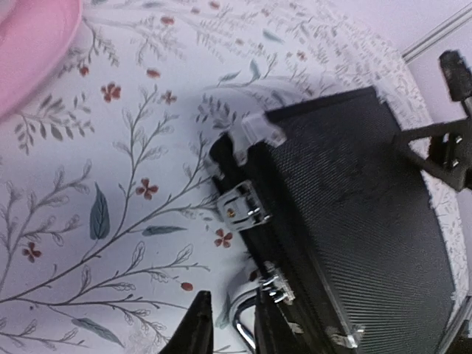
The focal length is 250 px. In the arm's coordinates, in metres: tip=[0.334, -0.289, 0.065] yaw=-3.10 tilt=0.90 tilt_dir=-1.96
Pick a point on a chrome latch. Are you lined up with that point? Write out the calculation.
Chrome latch: at (241, 209)
Going straight down, the gripper lands at: (187, 285)
Gap right in the picture ≈ 0.021 m
Gap up in the picture ≈ 0.046 m
Picture right, in the arm's axes = (cos(yaw), sin(yaw)) = (cos(-3.10), sin(-3.10)) = (-0.999, -0.042)
Picture up, in the arm's axes = (-sin(yaw), cos(yaw)) = (0.042, -0.999)
Move = gap right × picture right + gap up × picture up = 0.021 × (-0.999, -0.042) + 0.046 × (0.042, -0.999) = (-0.019, -0.047) m
Target = tip + move = (0.334, -0.289) + (-0.019, -0.047) = (0.315, -0.336) m
Length of the move = √((-0.019)² + (-0.047)²) = 0.051 m
Lined up (within 0.02 m)? 0.051 ≥ 0.02, so no
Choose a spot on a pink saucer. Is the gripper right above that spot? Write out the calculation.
Pink saucer: at (38, 32)
Going straight down, the gripper lands at: (187, 285)
Gap right in the picture ≈ -0.150 m
Gap up in the picture ≈ 0.176 m
Picture right, in the arm's axes = (cos(yaw), sin(yaw)) = (cos(-3.10), sin(-3.10)) = (-0.999, -0.042)
Picture up, in the arm's axes = (-sin(yaw), cos(yaw)) = (0.042, -0.999)
Move = gap right × picture right + gap up × picture up = -0.150 × (-0.999, -0.042) + 0.176 × (0.042, -0.999) = (0.157, -0.170) m
Target = tip + move = (0.334, -0.289) + (0.157, -0.170) = (0.491, -0.459) m
Length of the move = √(0.157² + (-0.170)²) = 0.231 m
Lined up (within 0.02 m)? 0.231 ≥ 0.02, so no
